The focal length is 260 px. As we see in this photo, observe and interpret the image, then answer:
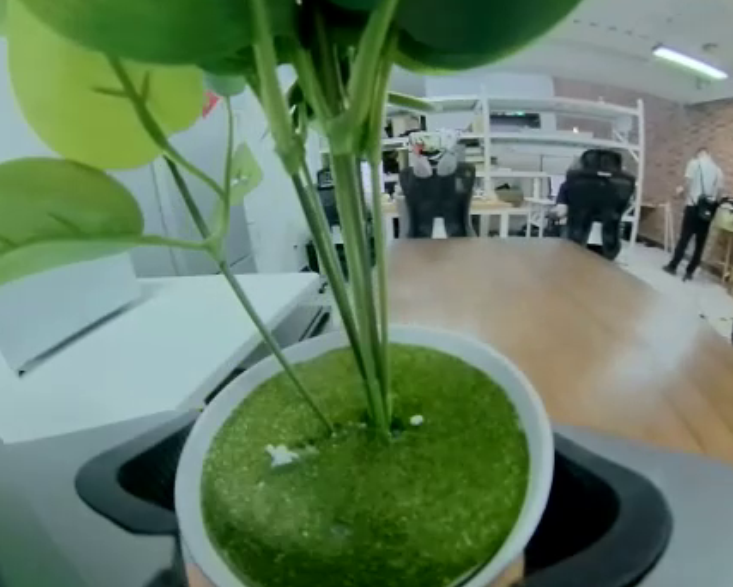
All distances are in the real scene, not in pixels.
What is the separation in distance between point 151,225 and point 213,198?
28.8cm

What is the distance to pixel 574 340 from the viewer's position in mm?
279

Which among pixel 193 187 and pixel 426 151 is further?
pixel 426 151

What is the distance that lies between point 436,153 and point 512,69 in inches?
113.82

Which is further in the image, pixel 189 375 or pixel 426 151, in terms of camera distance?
pixel 426 151

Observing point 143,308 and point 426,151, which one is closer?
point 143,308

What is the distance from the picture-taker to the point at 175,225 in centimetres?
70.3

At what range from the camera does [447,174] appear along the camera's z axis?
148.9 centimetres

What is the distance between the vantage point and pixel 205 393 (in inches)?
9.11

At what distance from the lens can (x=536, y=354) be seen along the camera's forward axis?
269 mm

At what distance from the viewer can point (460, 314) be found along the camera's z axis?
1.213 feet

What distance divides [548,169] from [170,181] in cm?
518.2

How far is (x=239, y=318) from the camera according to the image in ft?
1.17

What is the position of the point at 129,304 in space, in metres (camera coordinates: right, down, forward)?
(-0.518, 0.028, 0.446)

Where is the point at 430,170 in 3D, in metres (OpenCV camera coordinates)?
(0.402, -0.767, 1.510)

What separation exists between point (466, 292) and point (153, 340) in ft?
1.64

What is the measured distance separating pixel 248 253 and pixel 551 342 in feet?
4.15

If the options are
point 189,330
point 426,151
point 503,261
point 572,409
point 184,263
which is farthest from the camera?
point 426,151

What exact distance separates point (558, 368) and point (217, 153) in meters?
1.24

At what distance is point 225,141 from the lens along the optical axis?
37.13 inches

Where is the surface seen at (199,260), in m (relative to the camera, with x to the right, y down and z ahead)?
(-0.597, -0.119, 0.825)

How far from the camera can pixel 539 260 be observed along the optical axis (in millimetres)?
561

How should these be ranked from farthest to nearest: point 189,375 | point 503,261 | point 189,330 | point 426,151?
point 426,151 > point 503,261 > point 189,330 > point 189,375
